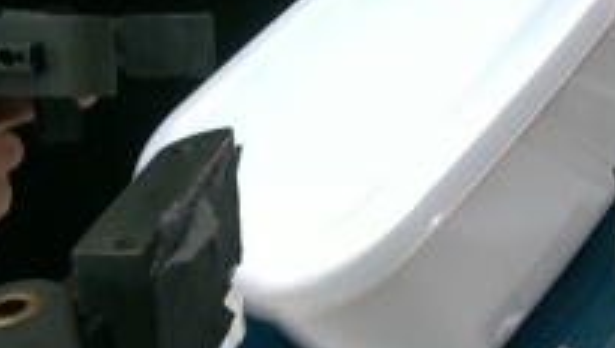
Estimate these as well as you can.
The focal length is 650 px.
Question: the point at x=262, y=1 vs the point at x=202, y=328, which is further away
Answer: the point at x=262, y=1

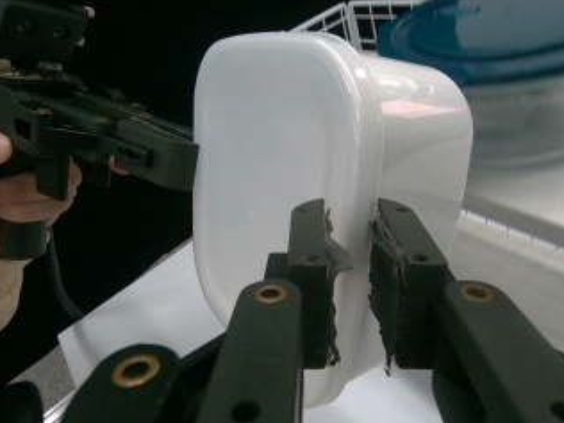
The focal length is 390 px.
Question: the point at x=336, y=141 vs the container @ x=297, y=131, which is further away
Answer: the container @ x=297, y=131

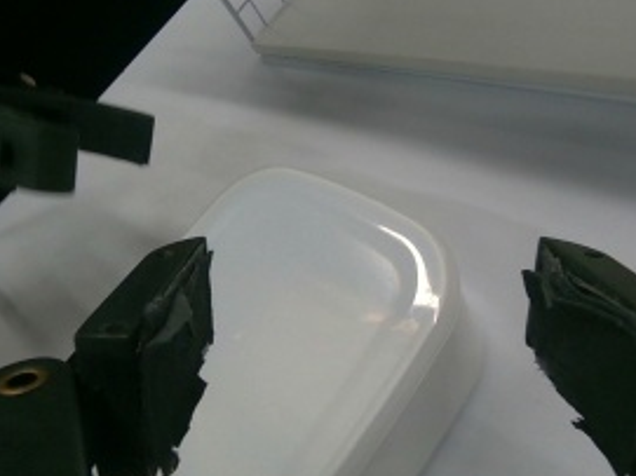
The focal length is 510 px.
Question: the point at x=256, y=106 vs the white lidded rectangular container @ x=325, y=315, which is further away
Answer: the point at x=256, y=106

